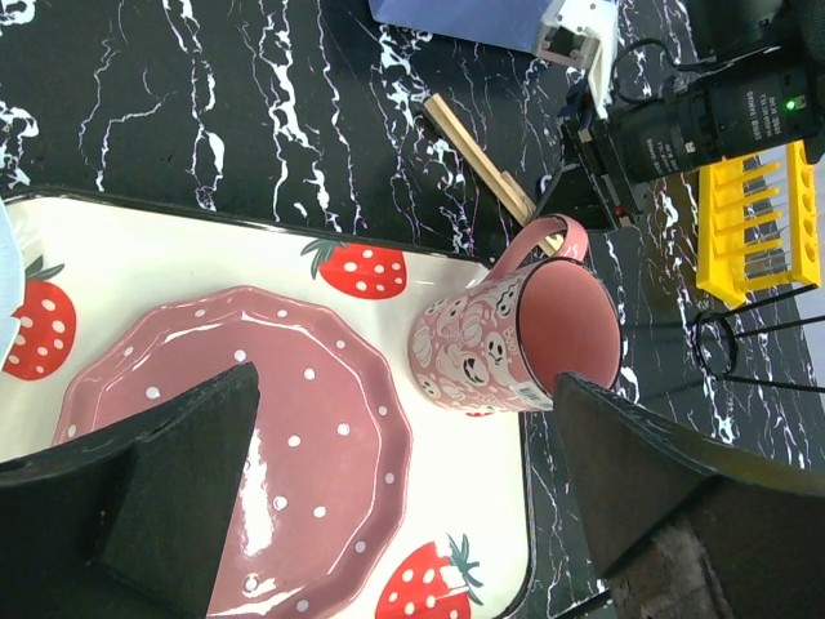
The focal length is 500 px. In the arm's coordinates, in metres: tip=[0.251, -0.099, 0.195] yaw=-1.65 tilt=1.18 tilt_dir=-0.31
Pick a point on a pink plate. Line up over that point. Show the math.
Pink plate: at (304, 418)
Spot straight below the gripper: (258, 410)
Offset right in the picture ≈ 0.025 m
Offset up in the picture ≈ -0.004 m
Picture right, in the arm's axes = (cos(yaw), sin(yaw)) = (cos(-1.65), sin(-1.65)) = (-0.079, -0.997)
Picture up, in the arm's axes = (-sin(yaw), cos(yaw)) = (0.997, -0.079)
Move = offset right × picture right + offset up × picture up = 0.025 × (-0.079, -0.997) + (-0.004) × (0.997, -0.079) = (-0.006, -0.025) m
Goal = tip + move = (0.251, -0.099) + (-0.006, -0.025) = (0.245, -0.124) m
Length of the move = √((-0.006)² + (-0.025)²) = 0.026 m
Lined up before the move (within 0.02 m)? 0.026 ≥ 0.02, so no
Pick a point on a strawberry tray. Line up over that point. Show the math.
Strawberry tray: at (194, 245)
Spot straight below the gripper: (258, 410)
Offset right in the picture ≈ -0.049 m
Offset up in the picture ≈ 0.093 m
Picture right, in the arm's axes = (cos(yaw), sin(yaw)) = (cos(-1.65), sin(-1.65)) = (-0.079, -0.997)
Picture up, in the arm's axes = (-sin(yaw), cos(yaw)) = (0.997, -0.079)
Move = offset right × picture right + offset up × picture up = -0.049 × (-0.079, -0.997) + 0.093 × (0.997, -0.079) = (0.097, 0.042) m
Goal = tip + move = (0.251, -0.099) + (0.097, 0.042) = (0.348, -0.057) m
Length of the move = √(0.097² + 0.042²) = 0.106 m
Lined up before the move (within 0.02 m)? 0.106 ≥ 0.02, so no
